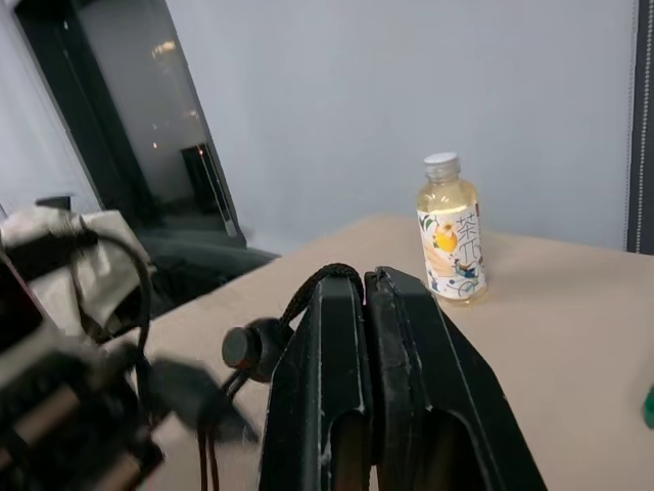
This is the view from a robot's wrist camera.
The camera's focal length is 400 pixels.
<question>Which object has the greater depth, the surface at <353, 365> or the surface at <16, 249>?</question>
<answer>the surface at <16, 249></answer>
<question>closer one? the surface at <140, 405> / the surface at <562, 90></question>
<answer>the surface at <140, 405></answer>
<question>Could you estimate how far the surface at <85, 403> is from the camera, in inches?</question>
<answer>around 6 inches</answer>
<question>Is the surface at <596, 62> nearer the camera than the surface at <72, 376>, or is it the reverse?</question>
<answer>the surface at <72, 376></answer>
